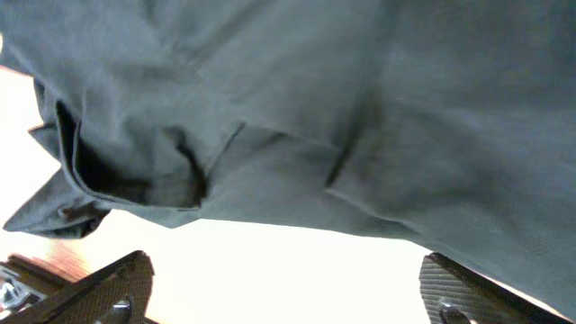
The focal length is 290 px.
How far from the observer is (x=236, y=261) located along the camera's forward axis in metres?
0.266

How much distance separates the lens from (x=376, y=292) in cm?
22.2

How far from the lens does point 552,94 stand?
127mm

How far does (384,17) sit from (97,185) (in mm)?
195

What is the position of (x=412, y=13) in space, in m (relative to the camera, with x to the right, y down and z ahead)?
(0.058, -0.067, 0.132)

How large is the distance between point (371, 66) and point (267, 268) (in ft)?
0.615

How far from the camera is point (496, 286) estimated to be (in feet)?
0.223

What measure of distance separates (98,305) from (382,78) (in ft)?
0.481

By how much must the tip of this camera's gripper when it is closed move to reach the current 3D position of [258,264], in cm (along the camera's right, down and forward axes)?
(-2.3, 5.6, 16.2)

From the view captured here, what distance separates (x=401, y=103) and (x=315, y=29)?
0.059 meters

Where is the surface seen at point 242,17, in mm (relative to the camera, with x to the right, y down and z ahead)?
(-22, -74, 151)

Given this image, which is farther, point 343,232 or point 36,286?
point 36,286

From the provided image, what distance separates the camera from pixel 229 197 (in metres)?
0.205

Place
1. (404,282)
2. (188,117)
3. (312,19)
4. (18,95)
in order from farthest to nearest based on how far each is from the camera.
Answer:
1. (18,95)
2. (404,282)
3. (188,117)
4. (312,19)

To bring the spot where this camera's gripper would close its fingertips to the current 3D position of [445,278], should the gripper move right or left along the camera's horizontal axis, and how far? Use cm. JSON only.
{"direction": "right", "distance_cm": 4.5}

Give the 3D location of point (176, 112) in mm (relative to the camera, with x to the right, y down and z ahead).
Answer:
(-66, -30, 178)

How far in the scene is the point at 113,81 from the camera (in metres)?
0.178

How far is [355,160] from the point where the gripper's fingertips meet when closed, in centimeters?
9.3

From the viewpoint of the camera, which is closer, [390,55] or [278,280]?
[390,55]

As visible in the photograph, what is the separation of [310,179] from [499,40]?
11.6 cm

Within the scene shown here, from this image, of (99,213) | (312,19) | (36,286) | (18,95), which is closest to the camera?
(312,19)

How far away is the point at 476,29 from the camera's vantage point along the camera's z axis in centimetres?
12.7

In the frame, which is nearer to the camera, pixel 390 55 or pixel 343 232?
pixel 390 55

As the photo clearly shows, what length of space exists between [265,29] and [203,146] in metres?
0.083

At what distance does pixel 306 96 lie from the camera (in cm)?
16.1

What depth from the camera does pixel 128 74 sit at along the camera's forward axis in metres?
0.176

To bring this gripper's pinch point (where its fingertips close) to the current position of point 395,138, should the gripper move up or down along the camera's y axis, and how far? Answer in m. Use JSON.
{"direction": "up", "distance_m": 0.047}
